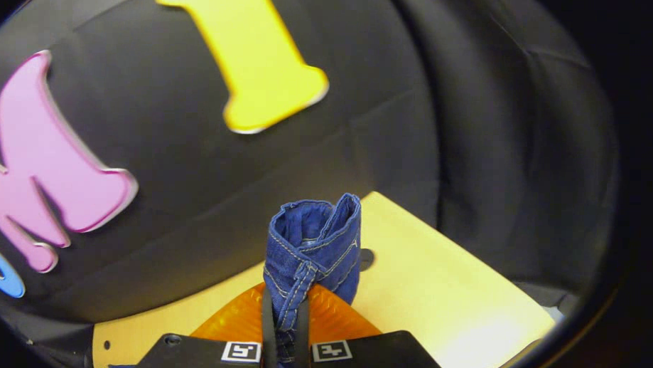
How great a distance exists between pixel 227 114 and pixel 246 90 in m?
0.052

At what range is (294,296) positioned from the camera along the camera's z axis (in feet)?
0.380

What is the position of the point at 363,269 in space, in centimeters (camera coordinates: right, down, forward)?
(8.1, 19.2, 42.5)

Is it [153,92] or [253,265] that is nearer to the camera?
[153,92]

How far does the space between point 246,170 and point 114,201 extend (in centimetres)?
24.6

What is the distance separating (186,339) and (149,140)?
0.326m

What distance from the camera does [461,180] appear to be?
0.606 m

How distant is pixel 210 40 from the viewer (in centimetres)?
23.7

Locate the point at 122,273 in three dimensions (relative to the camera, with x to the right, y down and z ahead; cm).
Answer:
(-43.9, 24.0, 31.5)

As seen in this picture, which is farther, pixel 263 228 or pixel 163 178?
pixel 263 228

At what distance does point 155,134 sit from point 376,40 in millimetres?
447

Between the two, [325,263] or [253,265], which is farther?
[253,265]

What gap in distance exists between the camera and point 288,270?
4.96 inches

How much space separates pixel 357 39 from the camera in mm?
345

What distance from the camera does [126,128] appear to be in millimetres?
227

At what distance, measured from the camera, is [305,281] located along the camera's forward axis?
12.2cm

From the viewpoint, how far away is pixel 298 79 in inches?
13.23

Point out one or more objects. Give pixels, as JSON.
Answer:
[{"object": "jeans", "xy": [312, 239]}]
